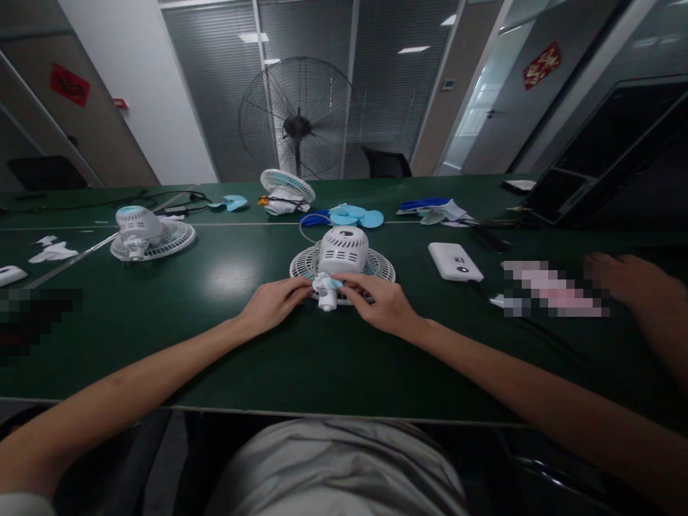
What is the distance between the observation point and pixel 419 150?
2.974 metres

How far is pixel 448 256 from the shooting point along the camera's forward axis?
0.570 meters

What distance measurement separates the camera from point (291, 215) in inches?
31.06

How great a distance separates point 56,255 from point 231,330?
0.702 m

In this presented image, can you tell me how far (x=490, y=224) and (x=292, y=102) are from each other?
1345 millimetres

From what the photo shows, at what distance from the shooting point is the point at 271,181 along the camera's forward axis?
2.377ft

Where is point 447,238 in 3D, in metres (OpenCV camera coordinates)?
(0.283, -0.074, 0.707)

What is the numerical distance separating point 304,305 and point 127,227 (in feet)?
1.644

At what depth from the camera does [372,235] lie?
69.7 cm

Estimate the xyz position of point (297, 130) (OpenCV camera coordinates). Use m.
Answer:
(-0.295, -1.101, 1.359)

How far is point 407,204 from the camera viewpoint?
84.5 centimetres

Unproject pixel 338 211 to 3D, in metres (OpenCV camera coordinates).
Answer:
(-0.022, -0.205, 0.746)

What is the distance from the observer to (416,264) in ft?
1.895

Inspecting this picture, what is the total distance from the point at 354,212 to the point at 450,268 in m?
0.362

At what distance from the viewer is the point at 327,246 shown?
1.300 ft

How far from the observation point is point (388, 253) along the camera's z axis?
60.9 cm
